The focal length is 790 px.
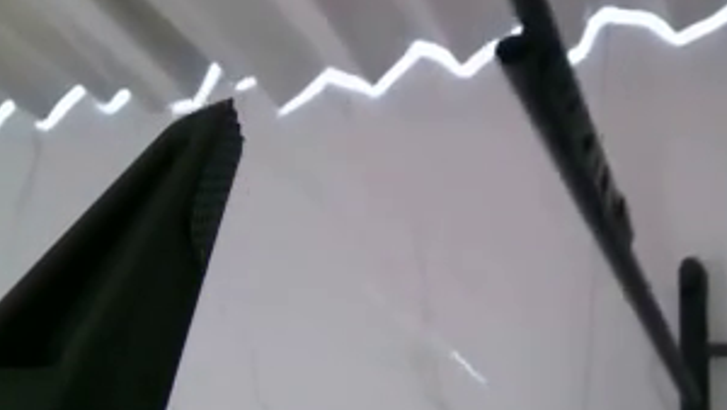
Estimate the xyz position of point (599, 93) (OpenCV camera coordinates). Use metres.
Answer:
(0.381, -0.176, 1.214)

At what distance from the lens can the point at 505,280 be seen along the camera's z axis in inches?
44.32

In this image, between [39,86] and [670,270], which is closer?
[670,270]

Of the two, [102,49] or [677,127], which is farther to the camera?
[102,49]

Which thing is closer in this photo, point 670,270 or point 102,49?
point 670,270

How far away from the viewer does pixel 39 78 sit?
5.591 ft

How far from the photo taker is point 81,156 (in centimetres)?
164.2

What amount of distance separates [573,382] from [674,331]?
0.490 ft

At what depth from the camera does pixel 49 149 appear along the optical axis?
5.563ft

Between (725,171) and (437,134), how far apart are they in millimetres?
452

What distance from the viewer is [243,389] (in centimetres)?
123.4

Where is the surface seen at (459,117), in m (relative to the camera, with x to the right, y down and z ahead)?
(0.162, -0.141, 1.273)

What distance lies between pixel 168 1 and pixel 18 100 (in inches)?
24.83

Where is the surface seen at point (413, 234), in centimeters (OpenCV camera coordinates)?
(8.4, 4.4, 122.7)

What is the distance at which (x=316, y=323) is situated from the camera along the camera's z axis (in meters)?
1.23

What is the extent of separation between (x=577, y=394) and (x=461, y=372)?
0.540 ft

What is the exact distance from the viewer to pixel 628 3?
1197 mm

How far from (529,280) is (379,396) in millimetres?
265

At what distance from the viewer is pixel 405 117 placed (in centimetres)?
131.9

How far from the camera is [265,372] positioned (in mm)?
1230

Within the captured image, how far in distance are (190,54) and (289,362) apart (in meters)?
0.65
